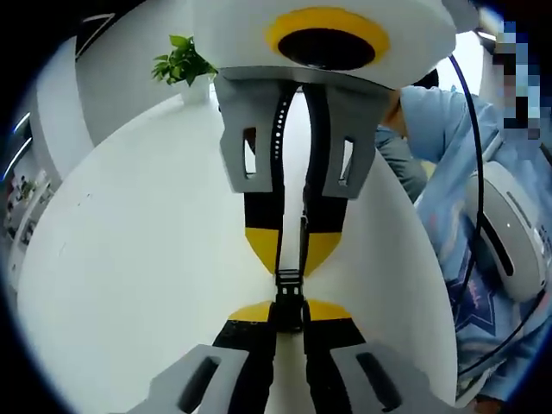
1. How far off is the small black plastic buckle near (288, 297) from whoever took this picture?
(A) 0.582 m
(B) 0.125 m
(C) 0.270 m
B
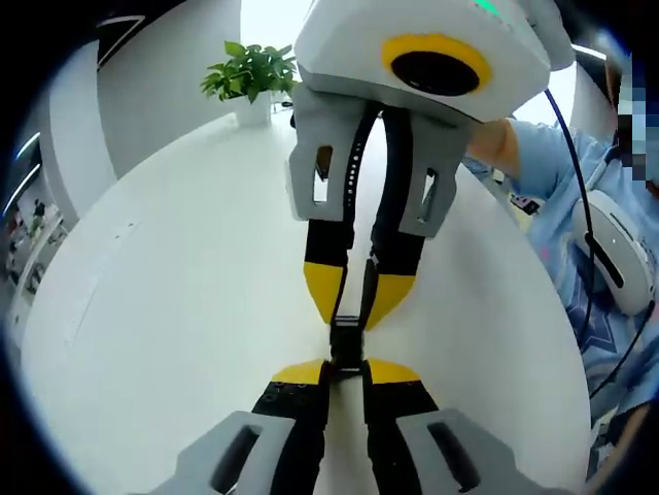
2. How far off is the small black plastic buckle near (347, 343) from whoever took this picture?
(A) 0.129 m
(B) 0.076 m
A
